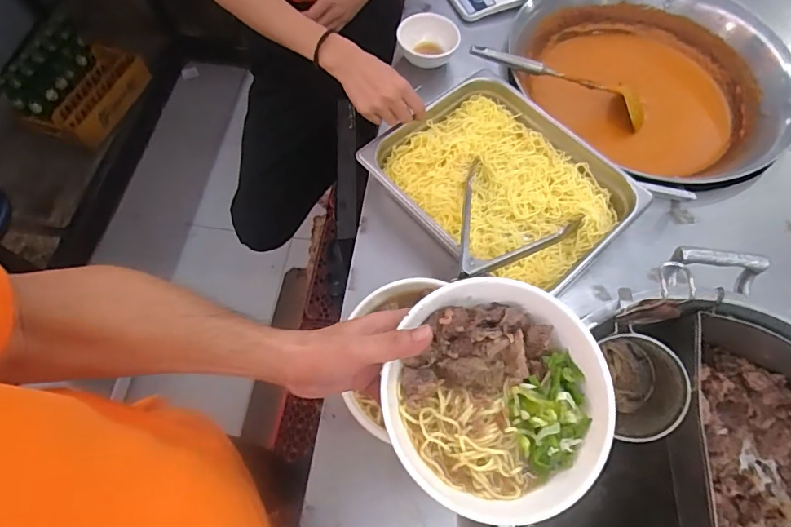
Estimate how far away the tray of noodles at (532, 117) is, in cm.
65.6
